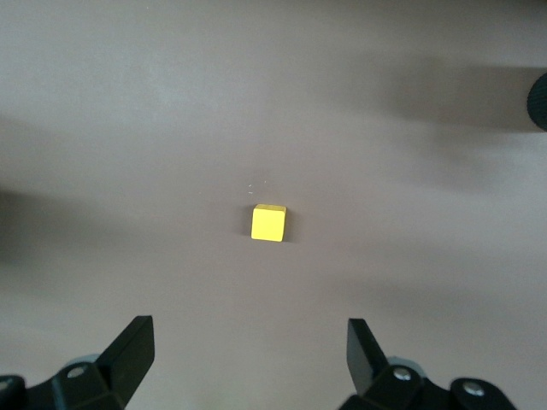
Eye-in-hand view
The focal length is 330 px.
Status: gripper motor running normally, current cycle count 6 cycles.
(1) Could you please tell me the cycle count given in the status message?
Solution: 6 cycles
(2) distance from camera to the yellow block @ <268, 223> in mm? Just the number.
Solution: 519
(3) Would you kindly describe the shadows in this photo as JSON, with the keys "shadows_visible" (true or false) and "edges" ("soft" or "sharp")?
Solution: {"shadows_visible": true, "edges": "soft"}
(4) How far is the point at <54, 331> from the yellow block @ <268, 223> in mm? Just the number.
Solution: 500
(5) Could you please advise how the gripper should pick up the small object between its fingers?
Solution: Please centre the open fingers around it, then close them gently on two opposite sides.
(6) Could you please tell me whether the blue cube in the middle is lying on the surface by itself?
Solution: The cube is actually yellow, and it is lying by itself.
